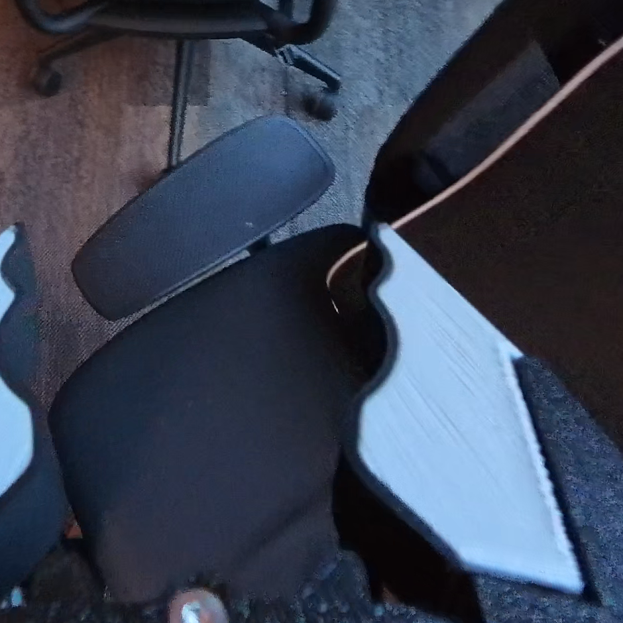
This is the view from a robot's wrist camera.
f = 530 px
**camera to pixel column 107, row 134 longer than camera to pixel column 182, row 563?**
Yes

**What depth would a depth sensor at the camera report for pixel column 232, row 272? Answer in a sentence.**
From the lens, pixel column 232, row 272 is about 59.6cm away.

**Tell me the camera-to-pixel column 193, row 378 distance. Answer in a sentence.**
Pixel column 193, row 378 has a depth from the camera of 56.4cm.

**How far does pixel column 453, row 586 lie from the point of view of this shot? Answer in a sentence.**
The depth of pixel column 453, row 586 is 6.9cm.

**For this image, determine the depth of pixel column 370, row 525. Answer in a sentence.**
From where the picture was taken, pixel column 370, row 525 is about 7.6cm away.

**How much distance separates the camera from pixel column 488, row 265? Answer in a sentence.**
From the lens, pixel column 488, row 265 is about 39.2cm away.

